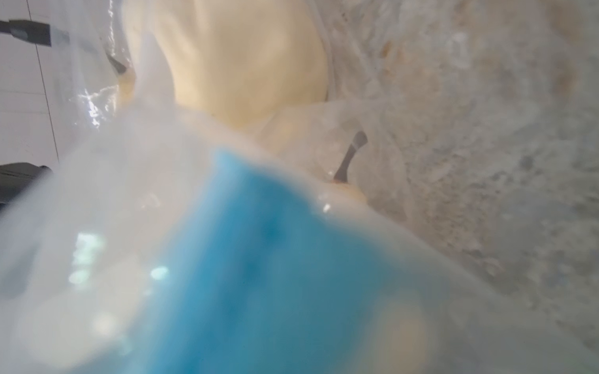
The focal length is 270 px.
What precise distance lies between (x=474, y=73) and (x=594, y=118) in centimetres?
3.0

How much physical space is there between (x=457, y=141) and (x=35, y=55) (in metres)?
0.855

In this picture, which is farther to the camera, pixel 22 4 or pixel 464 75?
pixel 22 4

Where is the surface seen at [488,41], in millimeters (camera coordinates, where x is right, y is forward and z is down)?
(53, 75, -38)

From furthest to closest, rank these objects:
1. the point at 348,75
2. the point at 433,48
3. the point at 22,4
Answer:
the point at 22,4, the point at 348,75, the point at 433,48

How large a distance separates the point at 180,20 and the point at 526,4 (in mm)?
103

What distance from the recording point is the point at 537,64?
0.217 ft

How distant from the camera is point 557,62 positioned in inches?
2.48

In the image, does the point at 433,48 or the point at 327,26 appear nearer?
the point at 433,48

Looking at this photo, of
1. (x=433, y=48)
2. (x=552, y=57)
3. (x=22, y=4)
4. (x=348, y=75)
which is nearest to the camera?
(x=552, y=57)

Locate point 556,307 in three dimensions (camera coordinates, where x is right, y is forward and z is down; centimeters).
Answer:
(6.9, 6.5, 3.0)

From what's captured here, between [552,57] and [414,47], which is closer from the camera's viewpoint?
[552,57]

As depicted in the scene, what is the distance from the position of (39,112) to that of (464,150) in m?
0.832

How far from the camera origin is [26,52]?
2.019ft

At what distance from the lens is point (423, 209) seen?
0.093 m

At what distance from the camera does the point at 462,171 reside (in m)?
0.082

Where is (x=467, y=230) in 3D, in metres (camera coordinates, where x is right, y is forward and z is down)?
(0.054, 0.082, 0.013)

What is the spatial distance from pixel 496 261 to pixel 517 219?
0.013 metres

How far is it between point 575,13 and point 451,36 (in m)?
0.028

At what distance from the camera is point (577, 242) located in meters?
0.061

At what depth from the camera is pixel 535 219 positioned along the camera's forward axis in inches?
2.67

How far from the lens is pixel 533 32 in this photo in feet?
0.218

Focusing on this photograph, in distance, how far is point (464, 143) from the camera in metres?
0.081
